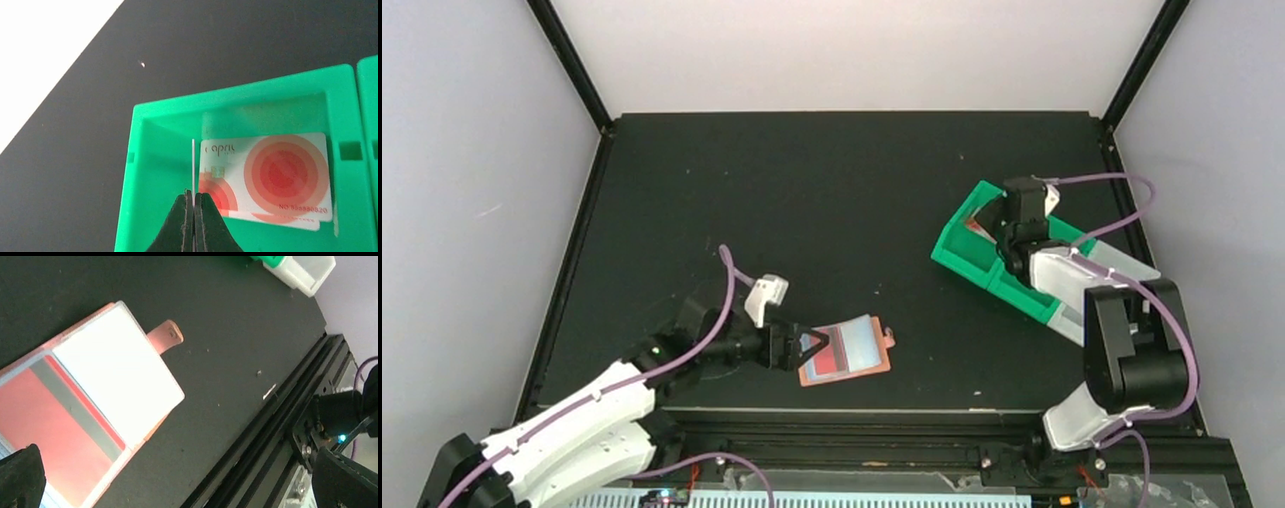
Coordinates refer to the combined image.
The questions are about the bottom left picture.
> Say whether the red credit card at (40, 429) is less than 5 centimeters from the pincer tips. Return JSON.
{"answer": false}
